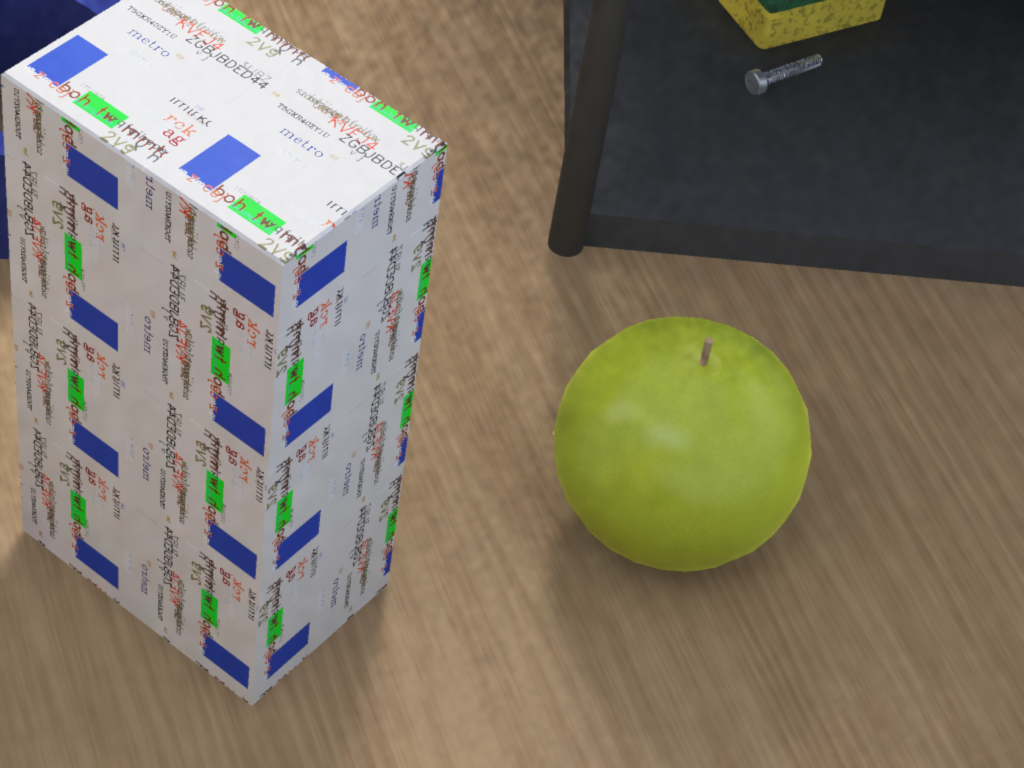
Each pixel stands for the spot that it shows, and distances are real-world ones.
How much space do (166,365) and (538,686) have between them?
0.548 ft

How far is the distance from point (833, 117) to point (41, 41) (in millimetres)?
292

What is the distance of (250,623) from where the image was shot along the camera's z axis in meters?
0.677

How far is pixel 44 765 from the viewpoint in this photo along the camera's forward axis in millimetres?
684

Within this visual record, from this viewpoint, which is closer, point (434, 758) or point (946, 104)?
point (434, 758)

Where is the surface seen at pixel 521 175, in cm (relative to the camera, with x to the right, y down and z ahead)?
(0.3, -7.6, 87.5)

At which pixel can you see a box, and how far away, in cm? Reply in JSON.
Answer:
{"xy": [214, 325], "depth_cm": 60.3}

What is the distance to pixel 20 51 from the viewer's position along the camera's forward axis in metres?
0.860

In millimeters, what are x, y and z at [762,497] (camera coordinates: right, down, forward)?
(75, 34, 717)

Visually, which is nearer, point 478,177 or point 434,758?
point 434,758

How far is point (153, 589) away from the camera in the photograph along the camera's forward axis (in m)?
0.704

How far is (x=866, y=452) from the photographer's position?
0.803 meters

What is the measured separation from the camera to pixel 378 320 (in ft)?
2.066

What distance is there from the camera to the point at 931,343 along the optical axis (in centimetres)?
84.2

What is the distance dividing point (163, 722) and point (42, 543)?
2.95 inches

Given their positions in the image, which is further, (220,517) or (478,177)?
(478,177)

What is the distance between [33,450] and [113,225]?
12.0 cm

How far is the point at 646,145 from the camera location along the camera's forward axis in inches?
34.26
